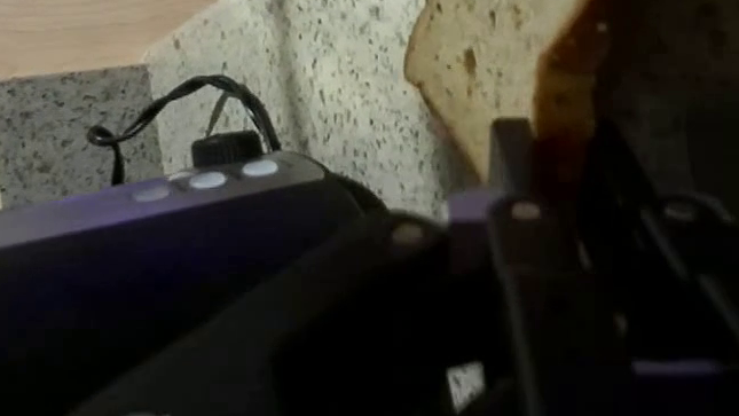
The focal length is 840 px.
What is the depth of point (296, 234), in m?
0.28
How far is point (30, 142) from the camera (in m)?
0.53
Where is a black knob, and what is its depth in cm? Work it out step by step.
Pixel: (227, 148)
Opposite edges: (192, 153), (260, 143)
Span in pixels = √((260 - 192)² + (153 - 143)²) = 69 px
Real span ≈ 2.6 cm
Distance from the camera = focal length × real span / span in pixels = 840 × 2.6 / 69 = 31.7 cm
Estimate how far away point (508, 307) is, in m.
0.10
